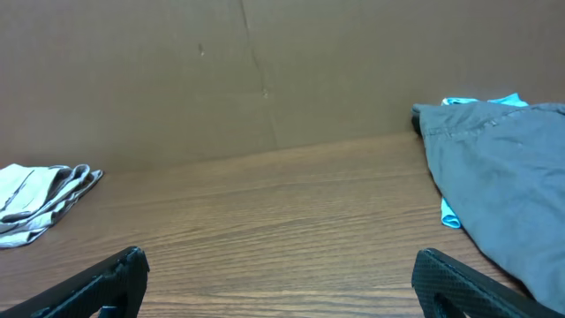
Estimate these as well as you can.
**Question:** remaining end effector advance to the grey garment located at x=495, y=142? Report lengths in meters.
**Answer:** about 0.302 m

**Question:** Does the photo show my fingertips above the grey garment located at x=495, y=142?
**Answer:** no

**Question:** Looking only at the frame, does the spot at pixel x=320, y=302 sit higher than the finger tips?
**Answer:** no

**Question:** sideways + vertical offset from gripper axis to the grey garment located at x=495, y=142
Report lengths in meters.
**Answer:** 0.302 m to the right / 0.075 m down

